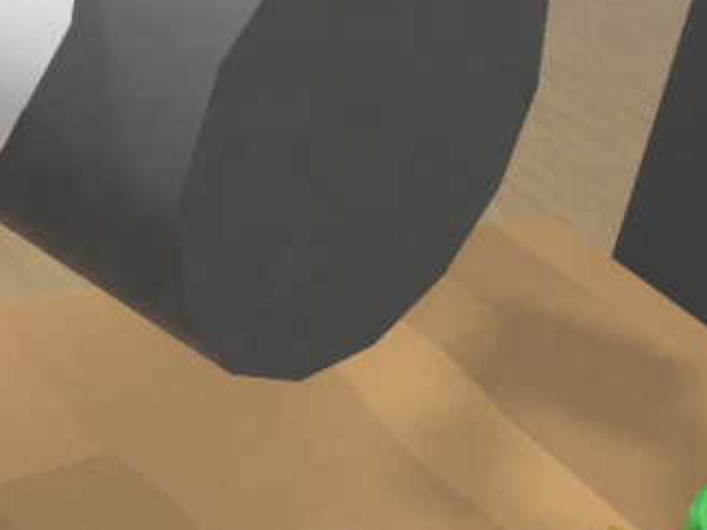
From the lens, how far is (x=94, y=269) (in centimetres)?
26.5

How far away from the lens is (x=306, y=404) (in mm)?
599

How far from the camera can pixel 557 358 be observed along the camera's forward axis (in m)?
0.670

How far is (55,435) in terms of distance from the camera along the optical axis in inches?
21.73

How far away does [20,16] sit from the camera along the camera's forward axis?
23.5cm

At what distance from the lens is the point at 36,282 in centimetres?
186.4

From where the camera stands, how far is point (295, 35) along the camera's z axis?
0.232 m
